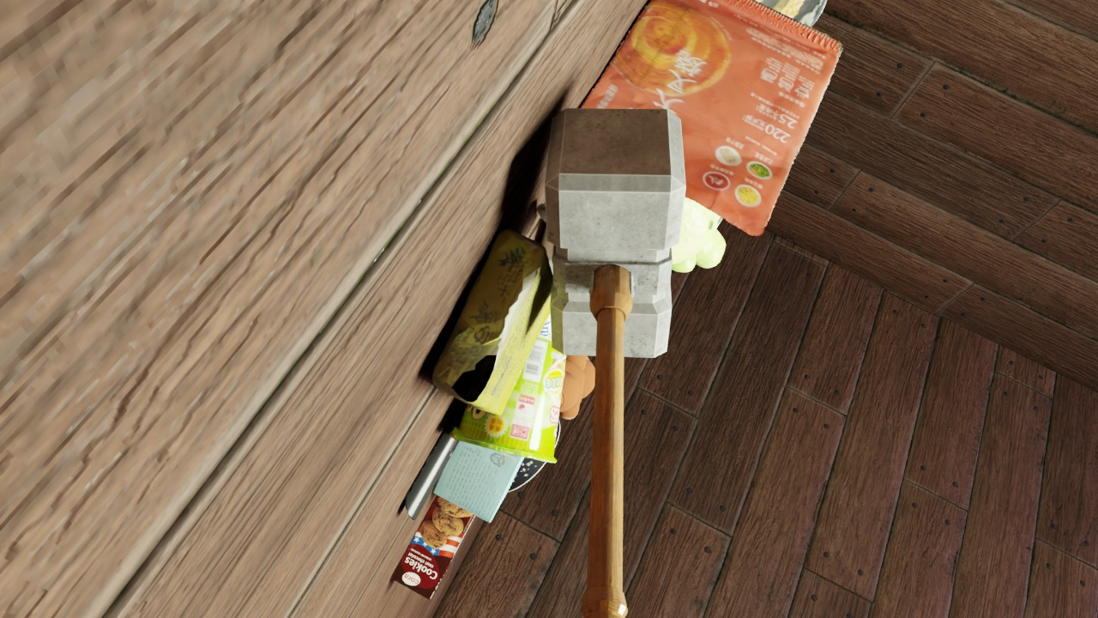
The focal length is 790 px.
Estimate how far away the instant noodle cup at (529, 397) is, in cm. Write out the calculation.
Edge pixels: (547, 323), (547, 463)
Physical size ≈ 12.8 cm
Size in the image = 463 - 323 = 140 px
Distance from the camera = focal length × physical size / size in the image = 790 × 12.8 / 140 = 72.2 cm
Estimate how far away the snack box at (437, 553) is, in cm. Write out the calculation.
Edge pixels: (455, 505), (409, 589)
Physical size ≈ 11.4 cm
Size in the image = √((455 - 409)² + (589 - 505)²) = 96 px
Distance from the camera = focal length × physical size / size in the image = 790 × 11.4 / 96 = 93.8 cm
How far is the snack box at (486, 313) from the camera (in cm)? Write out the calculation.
Edge pixels: (537, 243), (463, 401)
Physical size ≈ 13.2 cm
Size in the image = √((537 - 463)² + (401 - 243)²) = 174 px
Distance from the camera = focal length × physical size / size in the image = 790 × 13.2 / 174 = 59.9 cm
